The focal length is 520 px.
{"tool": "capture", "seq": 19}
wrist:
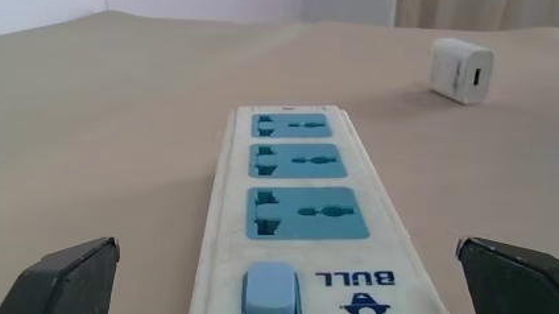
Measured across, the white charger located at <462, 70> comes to 4.3 centimeters.
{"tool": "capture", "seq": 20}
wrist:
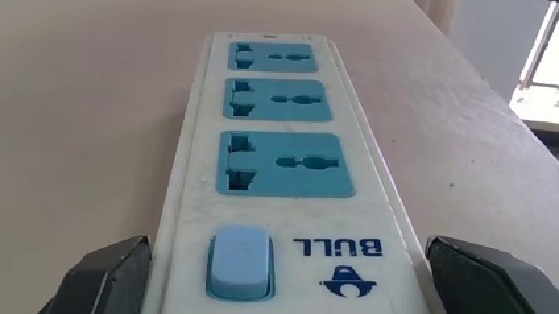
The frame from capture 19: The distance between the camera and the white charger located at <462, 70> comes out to 33.7 centimeters.
